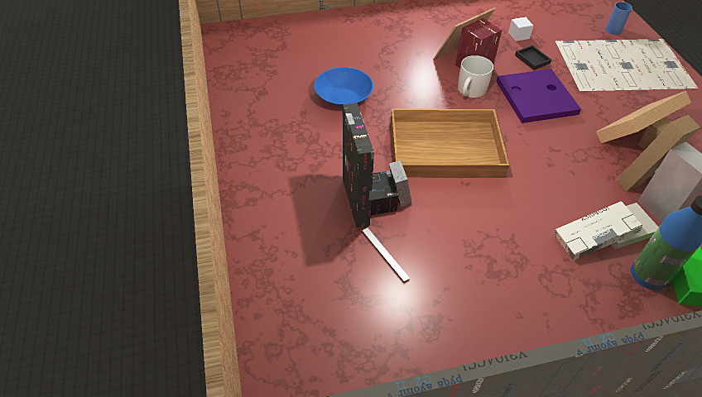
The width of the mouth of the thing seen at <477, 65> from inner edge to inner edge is 72 millimeters.
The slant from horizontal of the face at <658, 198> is 90°.
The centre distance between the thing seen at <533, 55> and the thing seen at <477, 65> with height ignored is 210 millimeters.
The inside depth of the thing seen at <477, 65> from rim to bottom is 65 millimeters.
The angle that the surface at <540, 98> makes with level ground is 0°.
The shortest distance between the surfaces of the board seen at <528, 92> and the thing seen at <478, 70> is 31 millimeters.
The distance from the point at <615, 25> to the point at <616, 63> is 137 millimeters.
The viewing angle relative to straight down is 40°.
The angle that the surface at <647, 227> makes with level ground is 0°.
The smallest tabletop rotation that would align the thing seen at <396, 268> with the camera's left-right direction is 57°.
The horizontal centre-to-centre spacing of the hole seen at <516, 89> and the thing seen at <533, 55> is 162 millimeters.
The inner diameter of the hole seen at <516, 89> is 23 millimeters.
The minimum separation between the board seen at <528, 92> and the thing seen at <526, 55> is 24 millimeters.
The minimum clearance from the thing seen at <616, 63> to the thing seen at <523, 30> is 68 millimeters.
